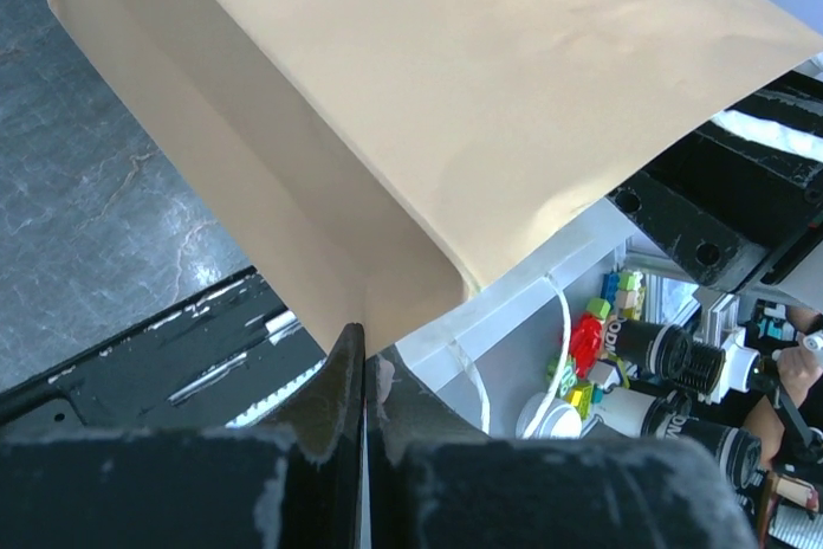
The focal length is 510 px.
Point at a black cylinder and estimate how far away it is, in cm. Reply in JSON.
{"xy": [649, 344], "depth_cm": 80.6}
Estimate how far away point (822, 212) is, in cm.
15.5
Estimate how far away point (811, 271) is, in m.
0.164
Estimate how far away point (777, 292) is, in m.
0.173
